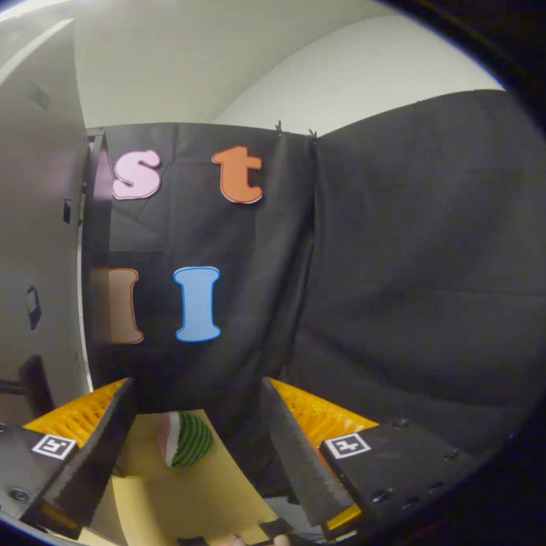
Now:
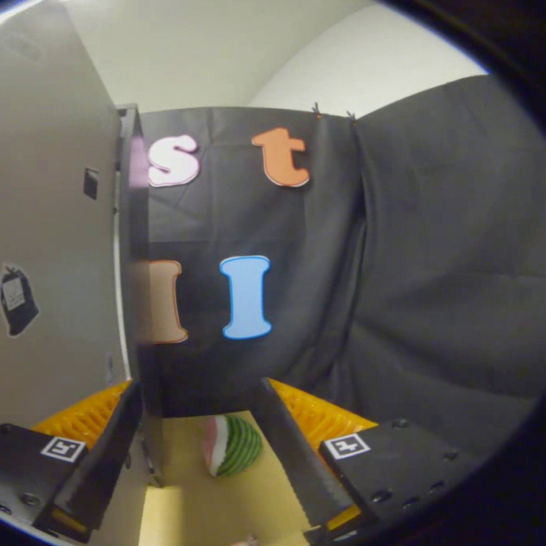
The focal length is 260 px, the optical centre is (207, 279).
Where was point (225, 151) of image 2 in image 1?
[186, 167]
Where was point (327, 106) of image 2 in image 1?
[289, 125]
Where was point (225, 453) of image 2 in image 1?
[177, 445]
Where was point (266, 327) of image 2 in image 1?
[216, 332]
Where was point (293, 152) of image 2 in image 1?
[250, 171]
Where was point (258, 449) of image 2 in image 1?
[209, 442]
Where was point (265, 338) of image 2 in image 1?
[214, 342]
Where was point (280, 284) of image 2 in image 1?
[229, 293]
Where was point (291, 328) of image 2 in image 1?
[239, 333]
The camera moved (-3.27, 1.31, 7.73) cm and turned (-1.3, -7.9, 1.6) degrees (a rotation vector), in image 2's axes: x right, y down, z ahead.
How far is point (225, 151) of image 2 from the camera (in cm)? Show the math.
Same point in image 1: (186, 167)
Lens distortion: too large to triangulate
Estimated depth ≈ 81.5 cm
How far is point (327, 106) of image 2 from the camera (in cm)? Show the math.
Same point in image 1: (289, 125)
Lens distortion: too large to triangulate
Estimated depth ≈ 89.5 cm
